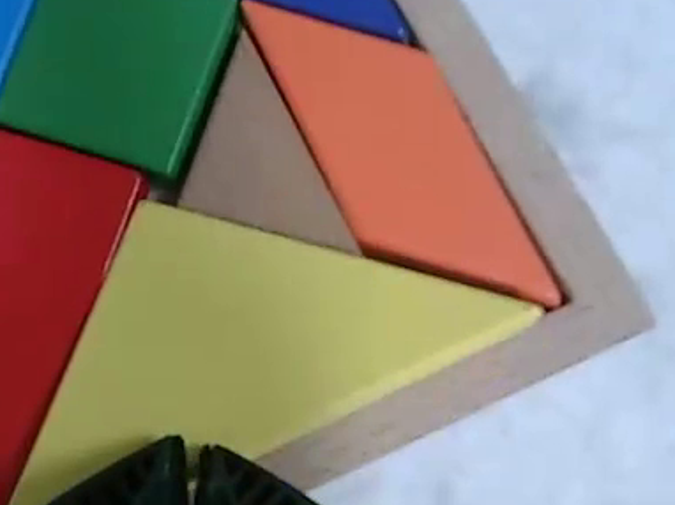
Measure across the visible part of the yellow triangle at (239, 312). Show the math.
Physical size ≈ 4.2 cm
Edge pixels: (212, 217), (278, 446)
Apparent size = √((278 − 212)² + (446 − 217)²) = 238 px
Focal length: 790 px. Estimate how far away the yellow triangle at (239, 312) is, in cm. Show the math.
Depth = focal length × physical size / apparent size = 790 × 4.2 / 238 = 13.9 cm
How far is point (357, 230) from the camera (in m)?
0.139
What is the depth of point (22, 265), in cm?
14.5
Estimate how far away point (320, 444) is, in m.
0.136
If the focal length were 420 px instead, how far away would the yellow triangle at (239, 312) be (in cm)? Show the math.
Depth = focal length × physical size / apparent size = 420 × 4.2 / 238 = 7.4 cm
